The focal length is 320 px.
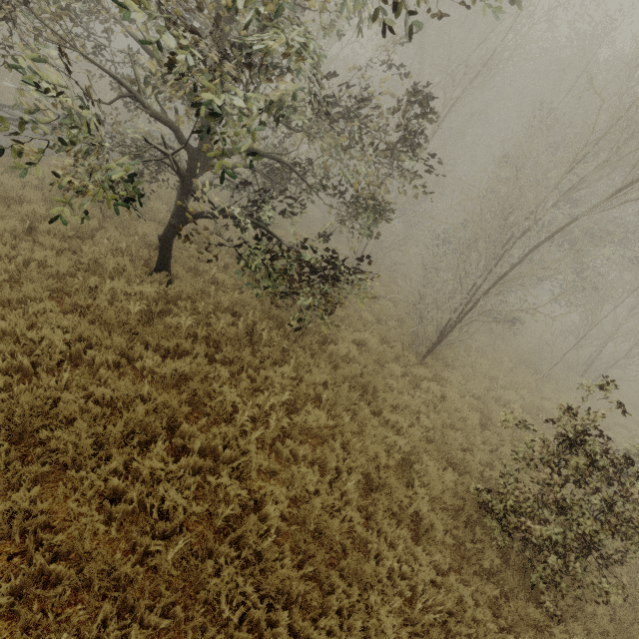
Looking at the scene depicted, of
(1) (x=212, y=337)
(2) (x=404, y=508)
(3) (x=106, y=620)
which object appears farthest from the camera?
(1) (x=212, y=337)

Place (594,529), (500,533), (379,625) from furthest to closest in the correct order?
(500,533), (594,529), (379,625)

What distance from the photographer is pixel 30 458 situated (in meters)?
4.15

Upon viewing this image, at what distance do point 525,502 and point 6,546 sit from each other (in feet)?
22.2

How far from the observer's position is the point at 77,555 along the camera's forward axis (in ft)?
11.3

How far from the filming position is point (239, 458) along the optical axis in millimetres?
5047

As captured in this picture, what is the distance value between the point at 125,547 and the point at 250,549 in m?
1.47

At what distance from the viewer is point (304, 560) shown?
4398mm

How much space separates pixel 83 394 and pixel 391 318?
33.9 ft

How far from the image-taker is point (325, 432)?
6.41 meters

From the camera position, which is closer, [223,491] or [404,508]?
[223,491]

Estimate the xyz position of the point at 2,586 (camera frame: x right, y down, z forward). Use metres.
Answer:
(-2.94, 2.48, 2.97)

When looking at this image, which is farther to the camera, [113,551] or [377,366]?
[377,366]

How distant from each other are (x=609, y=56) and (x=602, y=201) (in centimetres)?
978

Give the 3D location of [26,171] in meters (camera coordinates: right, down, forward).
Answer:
(-3.73, -1.89, 4.06)

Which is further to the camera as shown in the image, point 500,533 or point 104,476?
point 500,533

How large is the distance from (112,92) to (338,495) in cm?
3311

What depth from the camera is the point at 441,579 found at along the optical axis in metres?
4.83

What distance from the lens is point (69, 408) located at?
4.41m

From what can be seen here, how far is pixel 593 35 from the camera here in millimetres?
15945

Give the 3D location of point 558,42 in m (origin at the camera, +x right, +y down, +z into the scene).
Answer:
(13.76, -15.95, 18.39)

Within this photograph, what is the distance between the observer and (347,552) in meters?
4.40

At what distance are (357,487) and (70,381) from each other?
17.2 ft
